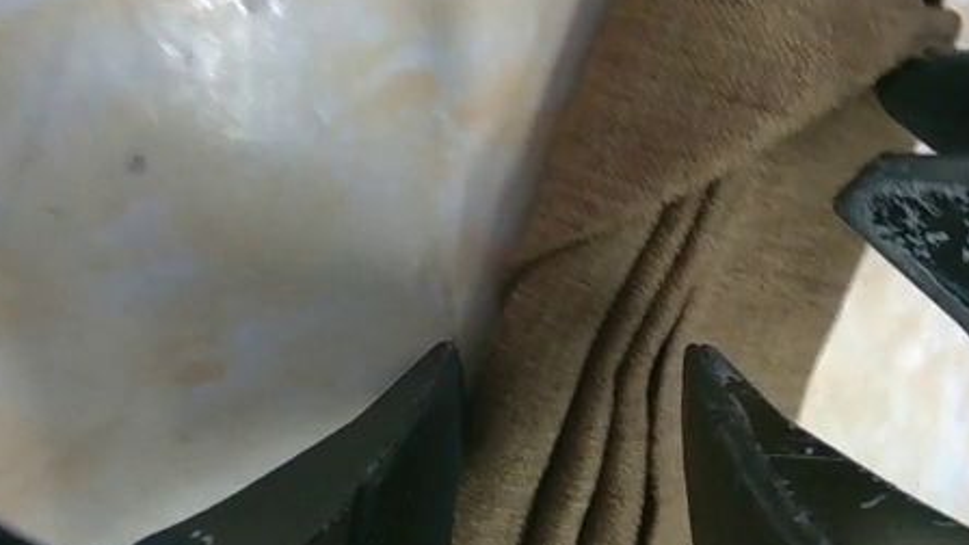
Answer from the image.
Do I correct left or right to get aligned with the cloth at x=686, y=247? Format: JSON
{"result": "right"}

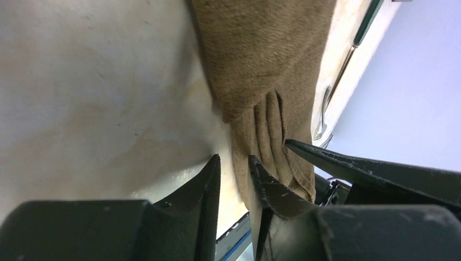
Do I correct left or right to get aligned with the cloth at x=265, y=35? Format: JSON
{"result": "right"}

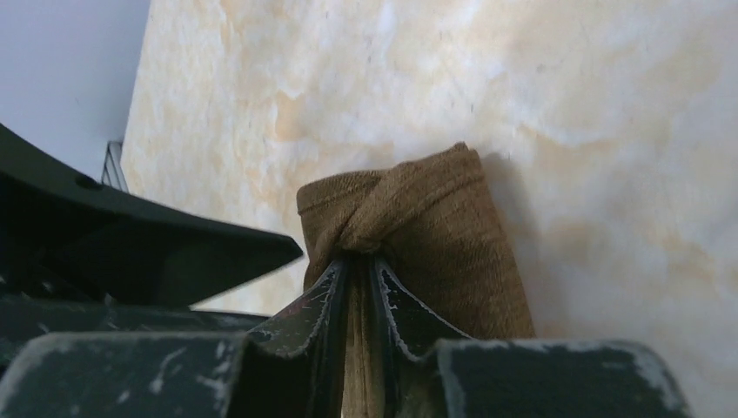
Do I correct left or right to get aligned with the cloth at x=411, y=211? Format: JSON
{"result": "right"}

